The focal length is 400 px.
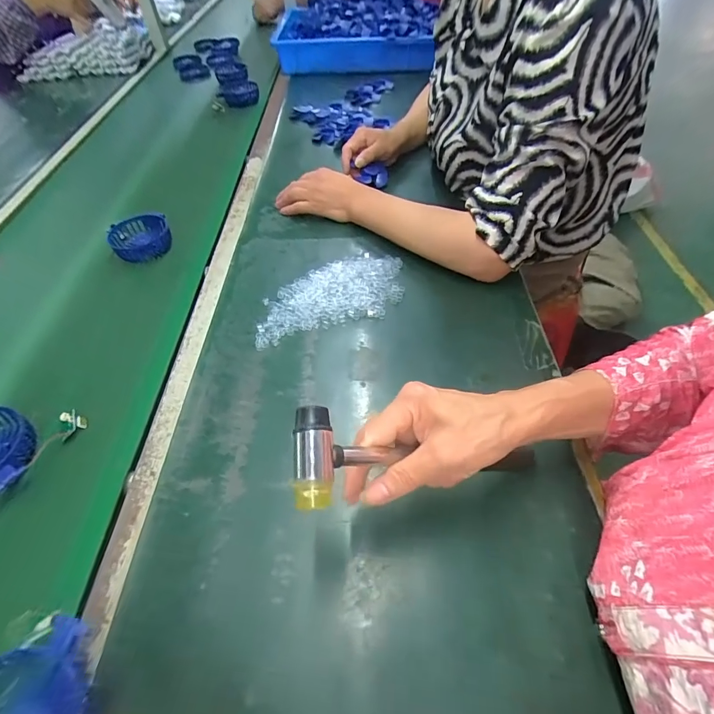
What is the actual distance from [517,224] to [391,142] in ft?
1.089

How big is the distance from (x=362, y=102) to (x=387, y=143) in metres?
0.354

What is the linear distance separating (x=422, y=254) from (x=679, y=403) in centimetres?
35.3

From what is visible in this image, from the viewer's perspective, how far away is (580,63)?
0.417 metres

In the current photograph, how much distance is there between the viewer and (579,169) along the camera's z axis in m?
0.475

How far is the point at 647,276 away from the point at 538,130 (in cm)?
136.7

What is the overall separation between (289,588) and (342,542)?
0.054 m

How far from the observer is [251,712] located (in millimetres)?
277

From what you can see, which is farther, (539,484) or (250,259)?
(250,259)

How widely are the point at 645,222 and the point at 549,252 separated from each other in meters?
1.390

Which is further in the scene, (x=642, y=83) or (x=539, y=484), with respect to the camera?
(x=642, y=83)

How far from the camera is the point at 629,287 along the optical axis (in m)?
1.353

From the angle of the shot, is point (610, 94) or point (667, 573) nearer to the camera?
point (667, 573)

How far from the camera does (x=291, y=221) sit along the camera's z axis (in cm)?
64.5

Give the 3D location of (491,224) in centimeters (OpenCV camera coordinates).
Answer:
(15.9, -15.8, 47.8)

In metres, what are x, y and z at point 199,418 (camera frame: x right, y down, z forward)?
(-0.165, 0.065, 0.421)

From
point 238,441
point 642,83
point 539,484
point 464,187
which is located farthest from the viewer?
point 464,187

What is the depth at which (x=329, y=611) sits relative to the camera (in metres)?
0.313

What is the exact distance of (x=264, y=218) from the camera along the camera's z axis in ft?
2.133

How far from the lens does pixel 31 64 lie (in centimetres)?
115.1

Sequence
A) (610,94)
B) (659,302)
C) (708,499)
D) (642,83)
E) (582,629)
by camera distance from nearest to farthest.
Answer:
(708,499), (582,629), (610,94), (642,83), (659,302)

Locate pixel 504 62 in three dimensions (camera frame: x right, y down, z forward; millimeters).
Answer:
(174, -348, 474)

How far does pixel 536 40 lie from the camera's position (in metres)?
0.422
